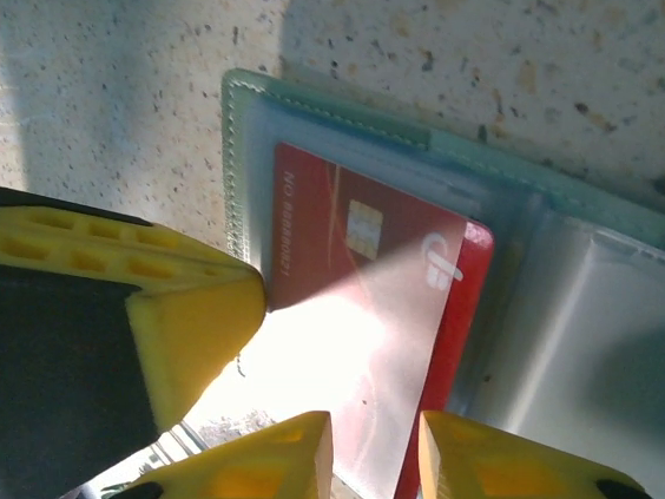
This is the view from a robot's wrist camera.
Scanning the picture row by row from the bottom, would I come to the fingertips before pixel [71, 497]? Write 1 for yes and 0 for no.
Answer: 0
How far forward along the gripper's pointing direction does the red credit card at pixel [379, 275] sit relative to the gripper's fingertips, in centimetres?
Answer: 1.8 cm
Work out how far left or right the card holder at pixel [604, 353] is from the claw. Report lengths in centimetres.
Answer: 3.8 cm to the right
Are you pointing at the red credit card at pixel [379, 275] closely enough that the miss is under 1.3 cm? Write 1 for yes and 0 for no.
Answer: 0
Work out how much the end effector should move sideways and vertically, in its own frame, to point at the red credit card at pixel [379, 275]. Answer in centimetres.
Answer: 0.1 cm to the right, 2.7 cm up
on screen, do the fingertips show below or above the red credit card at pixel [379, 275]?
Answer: below
